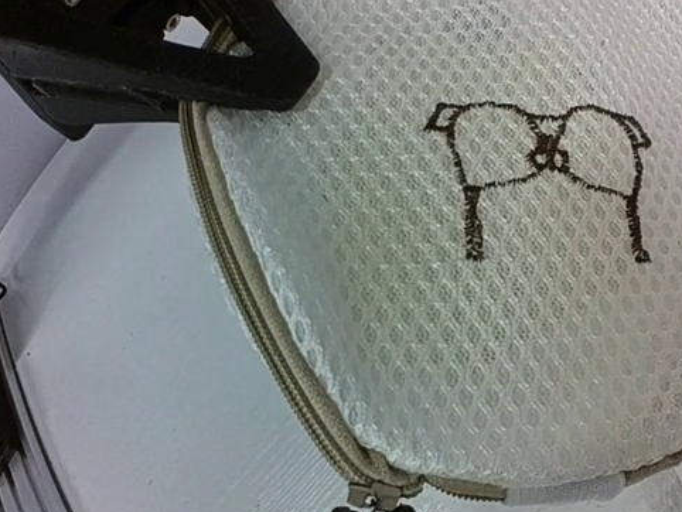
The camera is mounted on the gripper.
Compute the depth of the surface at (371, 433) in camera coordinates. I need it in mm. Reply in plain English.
Roughly 85 mm.
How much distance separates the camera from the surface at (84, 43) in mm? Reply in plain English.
91 mm from the camera.
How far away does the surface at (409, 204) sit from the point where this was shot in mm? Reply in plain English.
About 99 mm from the camera.
